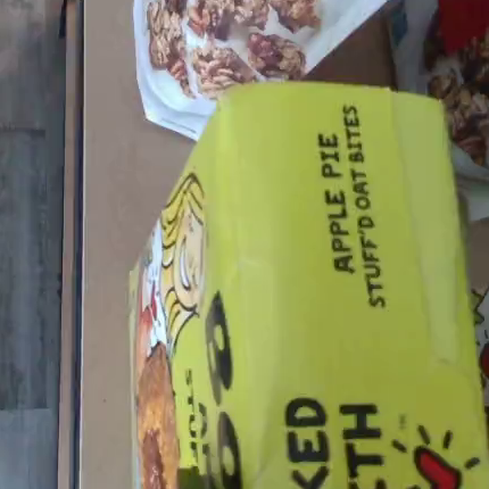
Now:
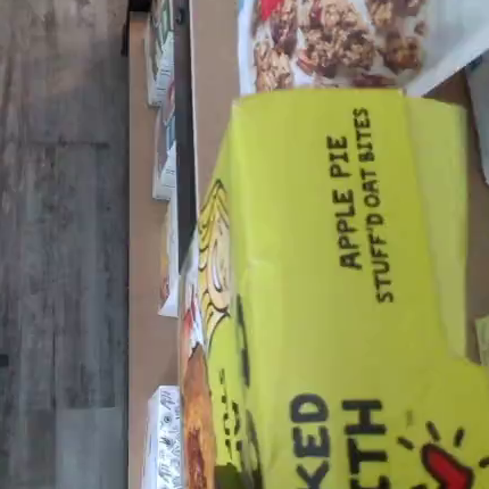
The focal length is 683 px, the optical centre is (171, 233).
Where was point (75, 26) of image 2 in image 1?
[11, 6]
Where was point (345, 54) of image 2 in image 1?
[236, 9]
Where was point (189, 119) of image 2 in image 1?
[81, 93]
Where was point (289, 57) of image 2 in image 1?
[180, 16]
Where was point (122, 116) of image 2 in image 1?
[59, 102]
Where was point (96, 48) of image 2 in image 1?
[32, 30]
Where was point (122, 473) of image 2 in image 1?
[53, 477]
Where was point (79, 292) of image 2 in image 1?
[10, 287]
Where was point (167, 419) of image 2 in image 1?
hidden
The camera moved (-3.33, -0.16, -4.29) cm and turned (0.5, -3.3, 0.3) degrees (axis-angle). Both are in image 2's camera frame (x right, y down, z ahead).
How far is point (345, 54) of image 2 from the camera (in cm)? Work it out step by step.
Same point in image 1: (236, 9)
Lens distortion: small
Corrected for the turn = (236, 9) rotated by (-0.5, 3.3, -0.3) degrees = (275, 14)
Disparity in x = 275 - 345 = -70 px
Pixels from centre = 275 - 171 = 104 px
Depth = (focal length × move right - pixels from centre × move ahead) / disparity = (683 × (-3.33) - 104 × (-4.29)) / (-70) = (-2274.39 - (-446.16)) / (-70) = -1828.23 / (-70) = 26.1 cm
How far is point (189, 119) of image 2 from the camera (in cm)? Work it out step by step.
Same point in image 1: (81, 93)
Lens distortion: small
Corrected for the turn = (81, 93) rotated by (-0.5, 3.3, -0.3) degrees = (120, 100)
Disparity in x = 120 - 189 = -69 px
Pixels from centre = 120 - 171 = -51 px
Depth = (focal length × move right - pixels from centre × move ahead) / disparity = (683 × (-3.33) - (-51) × (-4.29)) / (-69) = (-2274.39 - 218.79) / (-69) = -2493.18 / (-69) = 36.1 cm
